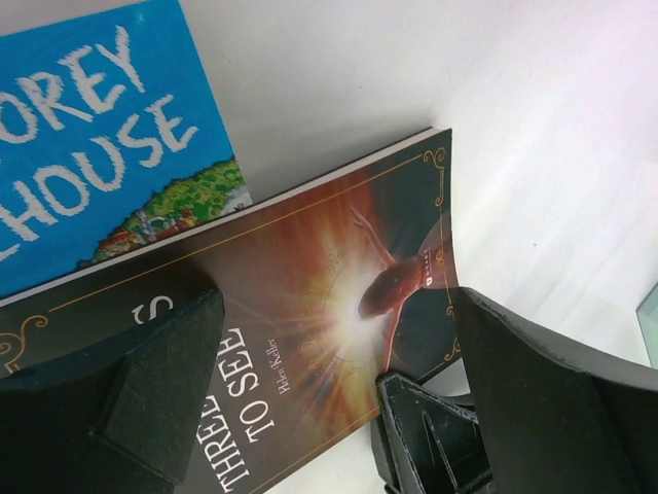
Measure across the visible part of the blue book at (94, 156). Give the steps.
Actual size ≈ 7.0 cm
Endpoints: (52, 24), (126, 253)
Apparent size = sqrt((126 - 52)^2 + (253 - 24)^2) = 241 px
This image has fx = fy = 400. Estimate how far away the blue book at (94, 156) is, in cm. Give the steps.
Distance = focal length * actual size / apparent size = 400 * 7.0 / 241 = 11.6 cm
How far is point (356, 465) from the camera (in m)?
0.297
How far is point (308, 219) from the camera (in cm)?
16.4
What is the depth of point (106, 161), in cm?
12.6
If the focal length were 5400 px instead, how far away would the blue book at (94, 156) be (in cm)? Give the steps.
Distance = focal length * actual size / apparent size = 5400 * 7.0 / 241 = 156.8 cm
